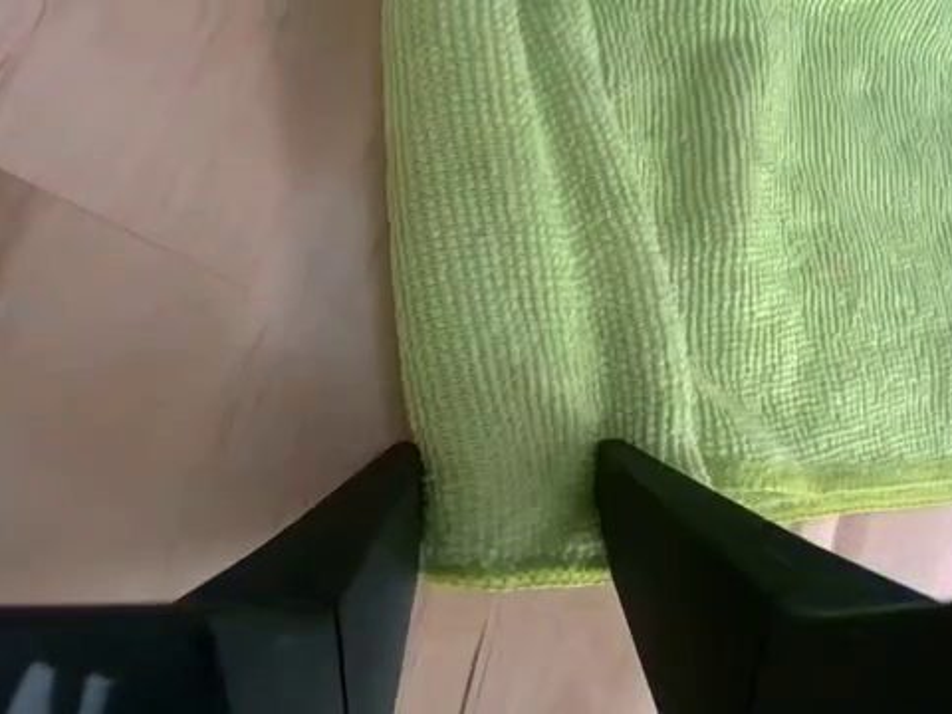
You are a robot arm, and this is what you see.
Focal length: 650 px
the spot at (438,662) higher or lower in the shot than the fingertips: lower
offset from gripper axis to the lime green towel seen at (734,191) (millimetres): 46 to the right and 42 up
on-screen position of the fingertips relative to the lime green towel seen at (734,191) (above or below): below
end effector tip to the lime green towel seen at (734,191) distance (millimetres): 70
